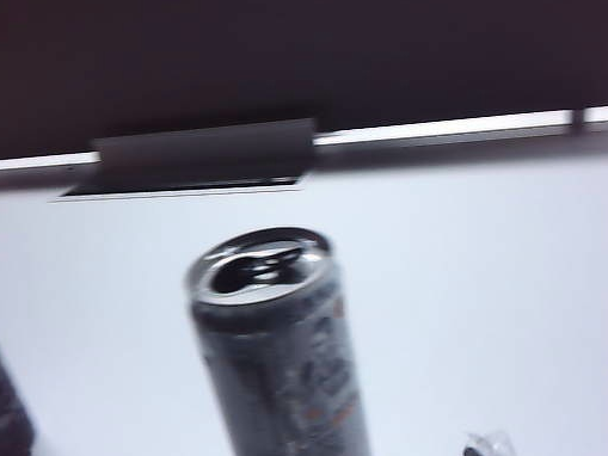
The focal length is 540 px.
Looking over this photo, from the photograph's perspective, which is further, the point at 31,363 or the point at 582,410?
the point at 31,363

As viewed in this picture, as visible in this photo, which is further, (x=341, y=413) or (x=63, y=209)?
(x=63, y=209)

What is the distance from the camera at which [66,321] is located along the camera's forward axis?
1.551 ft

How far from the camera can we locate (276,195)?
63.8 centimetres

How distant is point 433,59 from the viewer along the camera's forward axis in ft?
2.083

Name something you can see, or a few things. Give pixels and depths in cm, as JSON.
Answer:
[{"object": "can", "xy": [284, 374], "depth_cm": 18.0}]

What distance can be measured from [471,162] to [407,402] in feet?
1.199

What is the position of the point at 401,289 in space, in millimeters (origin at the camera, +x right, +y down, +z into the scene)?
(75, 47, 417)

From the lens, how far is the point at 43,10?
2.527 ft

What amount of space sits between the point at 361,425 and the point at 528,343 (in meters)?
0.172

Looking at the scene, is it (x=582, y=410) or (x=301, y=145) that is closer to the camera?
(x=582, y=410)

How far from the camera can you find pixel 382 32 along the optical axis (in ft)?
2.092

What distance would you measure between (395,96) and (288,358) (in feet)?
1.790

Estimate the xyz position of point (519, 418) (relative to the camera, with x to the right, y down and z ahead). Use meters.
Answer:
(0.115, 0.102, 0.291)

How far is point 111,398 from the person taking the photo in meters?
0.370

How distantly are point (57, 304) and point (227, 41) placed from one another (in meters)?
0.393

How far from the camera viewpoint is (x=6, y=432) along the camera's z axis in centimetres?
32.1

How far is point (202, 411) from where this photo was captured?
341 mm
